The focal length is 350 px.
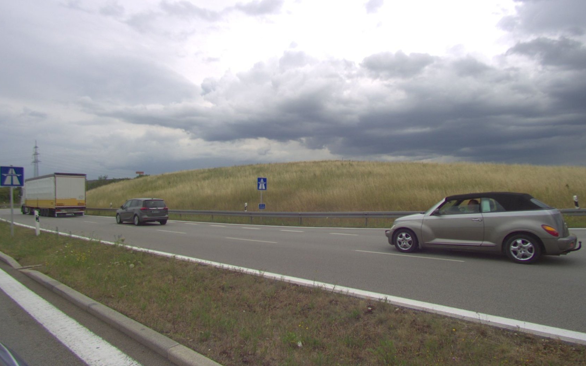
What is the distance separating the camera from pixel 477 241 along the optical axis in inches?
306

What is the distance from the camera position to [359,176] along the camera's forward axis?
37.1 m

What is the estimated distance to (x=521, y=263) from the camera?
7339 millimetres

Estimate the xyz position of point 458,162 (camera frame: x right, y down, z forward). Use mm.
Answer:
(20506, -2514, 43383)

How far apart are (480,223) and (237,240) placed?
8066 mm

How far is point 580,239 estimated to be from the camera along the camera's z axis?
659 cm

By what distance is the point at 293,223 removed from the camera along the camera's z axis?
78.2ft

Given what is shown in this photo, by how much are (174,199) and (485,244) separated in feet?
118

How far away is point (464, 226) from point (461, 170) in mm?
29787

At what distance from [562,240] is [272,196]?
26673 mm

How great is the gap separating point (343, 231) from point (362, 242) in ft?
13.2

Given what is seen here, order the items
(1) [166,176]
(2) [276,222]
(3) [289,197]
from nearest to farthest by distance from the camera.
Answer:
(2) [276,222] → (3) [289,197] → (1) [166,176]

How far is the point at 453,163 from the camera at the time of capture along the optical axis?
43.3 metres

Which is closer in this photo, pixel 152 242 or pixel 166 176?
pixel 152 242

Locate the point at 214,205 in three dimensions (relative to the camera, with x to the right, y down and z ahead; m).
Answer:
(-7.34, 2.01, 32.57)

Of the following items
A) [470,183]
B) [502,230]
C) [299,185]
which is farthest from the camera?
[299,185]

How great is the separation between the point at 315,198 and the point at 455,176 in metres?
13.8

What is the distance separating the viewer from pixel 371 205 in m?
24.2

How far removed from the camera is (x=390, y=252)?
9.28 m

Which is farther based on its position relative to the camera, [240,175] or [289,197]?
[240,175]

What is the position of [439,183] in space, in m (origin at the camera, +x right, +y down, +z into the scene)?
(11.37, 0.07, 27.11)

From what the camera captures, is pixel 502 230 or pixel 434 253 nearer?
pixel 502 230

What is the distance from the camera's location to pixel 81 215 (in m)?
32.9
